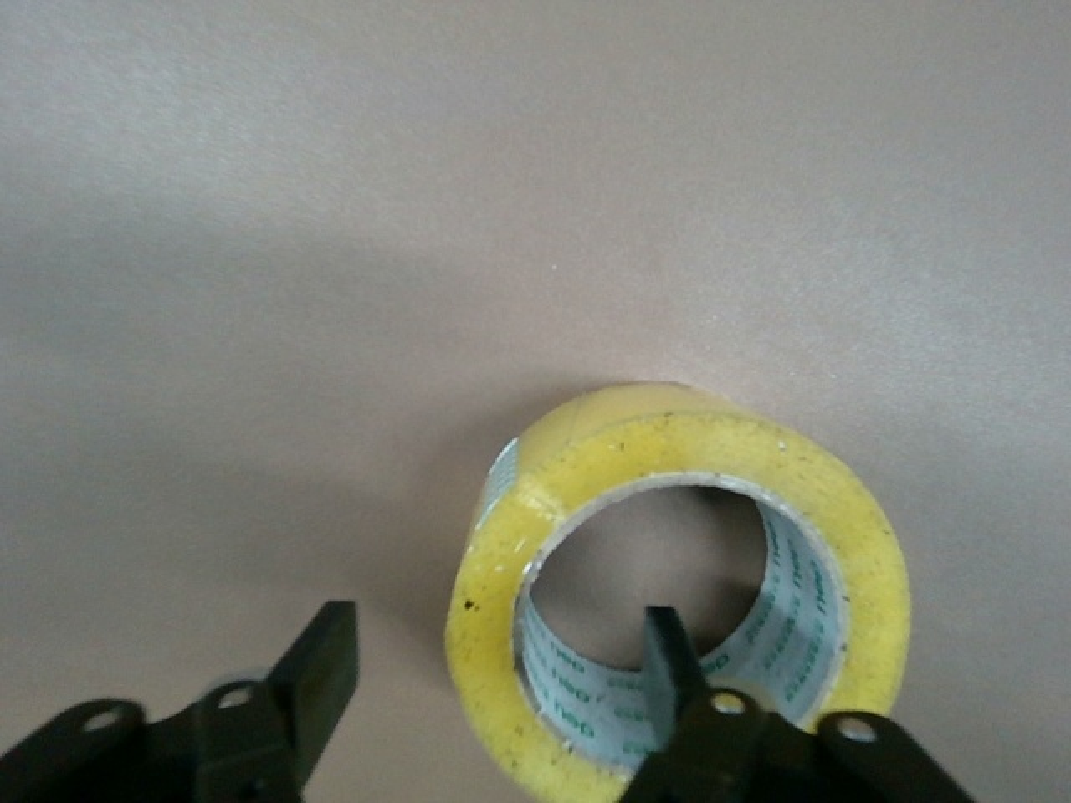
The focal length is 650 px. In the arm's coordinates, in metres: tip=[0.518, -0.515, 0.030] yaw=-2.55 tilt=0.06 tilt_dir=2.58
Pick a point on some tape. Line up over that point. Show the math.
Tape: pixel (820, 644)
Going straight down, the gripper lands at: (500, 653)
Offset right in the picture ≈ 0.080 m
Offset up in the picture ≈ 0.002 m
Picture right, in the arm's axes = (cos(yaw), sin(yaw)) = (cos(-2.55), sin(-2.55)) = (-0.830, -0.558)
Picture up, in the arm's axes = (-sin(yaw), cos(yaw)) = (0.558, -0.830)
Move = offset right · picture right + offset up · picture up = 0.080 · (-0.830, -0.558) + 0.002 · (0.558, -0.830) = (-0.065, -0.046) m
Goal = tip + move = (0.518, -0.515) + (-0.065, -0.046) = (0.453, -0.561) m
Distance to move = √((-0.065)² + (-0.046)²) = 0.080 m
Lined up already (within 0.02 m)? 0.080 ≥ 0.02, so no
